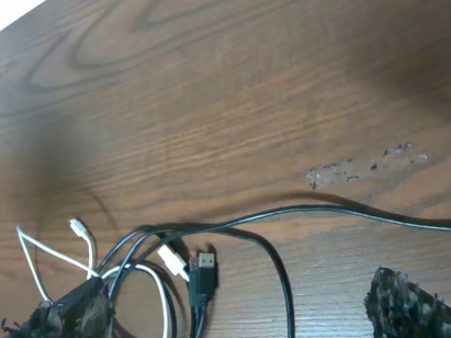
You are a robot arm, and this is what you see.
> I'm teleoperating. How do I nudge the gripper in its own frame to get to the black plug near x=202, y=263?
2.4 cm to the left / 11.7 cm down / 17.1 cm forward
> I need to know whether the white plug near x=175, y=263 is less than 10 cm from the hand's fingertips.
no
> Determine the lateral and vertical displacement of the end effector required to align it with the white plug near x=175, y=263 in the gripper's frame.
4.9 cm to the left / 12.6 cm down
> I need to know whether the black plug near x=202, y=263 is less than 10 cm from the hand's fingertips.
no
